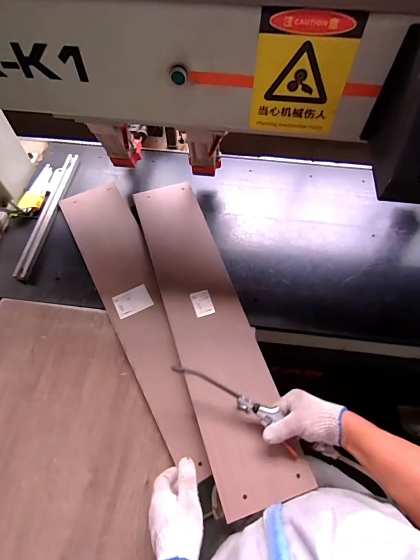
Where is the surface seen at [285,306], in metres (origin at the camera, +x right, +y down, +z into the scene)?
(0.176, 0.062, 0.780)

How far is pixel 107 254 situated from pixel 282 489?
0.602m

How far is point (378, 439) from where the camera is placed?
0.480m

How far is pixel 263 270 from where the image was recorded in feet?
2.664

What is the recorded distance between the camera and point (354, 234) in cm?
85.1

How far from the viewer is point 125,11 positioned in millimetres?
501

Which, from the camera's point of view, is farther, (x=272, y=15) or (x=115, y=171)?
(x=115, y=171)

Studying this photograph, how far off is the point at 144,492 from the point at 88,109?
2.334 ft

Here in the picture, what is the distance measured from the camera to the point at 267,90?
0.559 m

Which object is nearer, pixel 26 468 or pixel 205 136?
pixel 26 468

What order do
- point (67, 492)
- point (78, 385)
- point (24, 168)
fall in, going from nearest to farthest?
1. point (67, 492)
2. point (78, 385)
3. point (24, 168)

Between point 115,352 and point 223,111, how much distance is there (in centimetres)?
52.7

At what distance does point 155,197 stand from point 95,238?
18.9 centimetres

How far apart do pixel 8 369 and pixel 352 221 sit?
0.870 meters

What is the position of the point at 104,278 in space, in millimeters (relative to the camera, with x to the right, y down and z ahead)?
(-245, -4, 774)

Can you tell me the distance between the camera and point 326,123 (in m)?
0.597

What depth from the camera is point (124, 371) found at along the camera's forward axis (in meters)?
0.684

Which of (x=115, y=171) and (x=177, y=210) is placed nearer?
(x=177, y=210)

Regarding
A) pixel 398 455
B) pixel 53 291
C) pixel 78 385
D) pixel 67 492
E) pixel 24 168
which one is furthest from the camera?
pixel 24 168

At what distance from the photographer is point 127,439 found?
2.052 feet

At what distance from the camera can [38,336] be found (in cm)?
72.8

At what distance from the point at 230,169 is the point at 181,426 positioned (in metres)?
0.688

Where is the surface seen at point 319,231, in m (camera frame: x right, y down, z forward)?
(0.282, -0.124, 0.862)
